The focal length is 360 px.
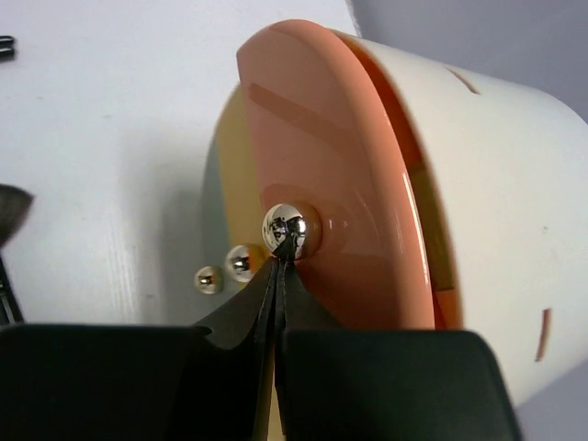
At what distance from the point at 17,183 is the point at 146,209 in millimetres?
95

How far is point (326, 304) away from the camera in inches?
5.29

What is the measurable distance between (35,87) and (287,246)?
30.2 cm

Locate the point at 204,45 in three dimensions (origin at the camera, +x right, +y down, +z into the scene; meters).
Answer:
(-0.099, -0.199, 0.394)

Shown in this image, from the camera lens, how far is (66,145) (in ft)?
0.985

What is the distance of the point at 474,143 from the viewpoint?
0.433ft

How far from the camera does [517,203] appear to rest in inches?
5.35

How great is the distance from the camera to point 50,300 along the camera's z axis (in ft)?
0.873

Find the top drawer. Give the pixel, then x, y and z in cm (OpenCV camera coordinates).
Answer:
(349,156), at (1.8, -2.3, 12.0)

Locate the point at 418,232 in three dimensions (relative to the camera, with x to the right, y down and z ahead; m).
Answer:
(0.037, 0.002, 0.106)

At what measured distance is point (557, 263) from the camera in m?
0.145

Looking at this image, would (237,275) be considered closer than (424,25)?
Yes

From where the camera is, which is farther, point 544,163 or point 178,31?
point 178,31

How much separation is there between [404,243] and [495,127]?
80 mm

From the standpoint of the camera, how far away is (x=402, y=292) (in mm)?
106

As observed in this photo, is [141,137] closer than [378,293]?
No

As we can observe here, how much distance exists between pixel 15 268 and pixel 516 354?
316mm

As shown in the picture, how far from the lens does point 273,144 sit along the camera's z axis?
161mm
